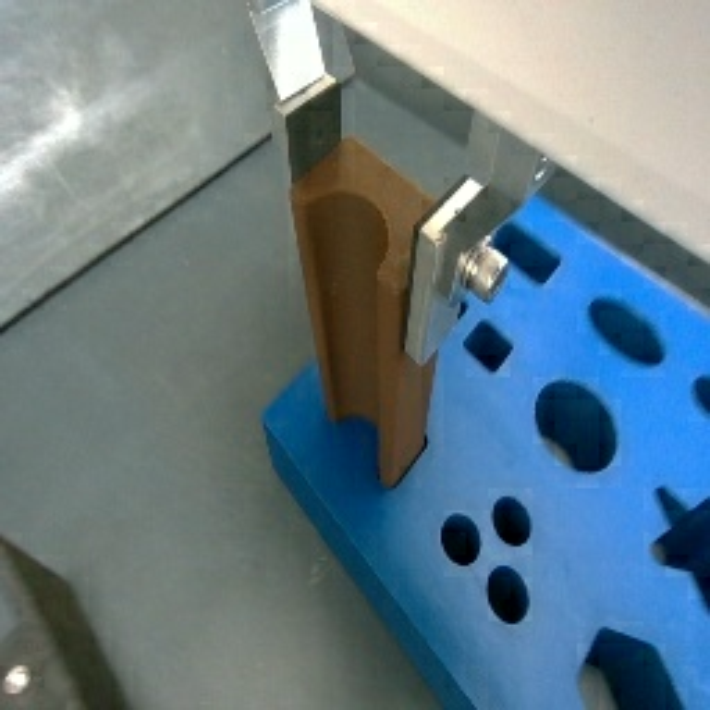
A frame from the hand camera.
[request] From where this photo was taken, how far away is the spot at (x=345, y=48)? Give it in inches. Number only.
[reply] 18.5
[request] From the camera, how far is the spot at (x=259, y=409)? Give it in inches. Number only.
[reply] 11.5
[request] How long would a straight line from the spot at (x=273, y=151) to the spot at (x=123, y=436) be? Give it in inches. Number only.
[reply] 9.7
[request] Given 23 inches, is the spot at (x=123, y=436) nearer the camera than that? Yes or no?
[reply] yes
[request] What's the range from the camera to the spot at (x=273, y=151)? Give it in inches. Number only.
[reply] 16.5
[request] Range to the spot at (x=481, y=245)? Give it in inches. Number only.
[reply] 4.4
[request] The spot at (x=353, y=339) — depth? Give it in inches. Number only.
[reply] 7.2
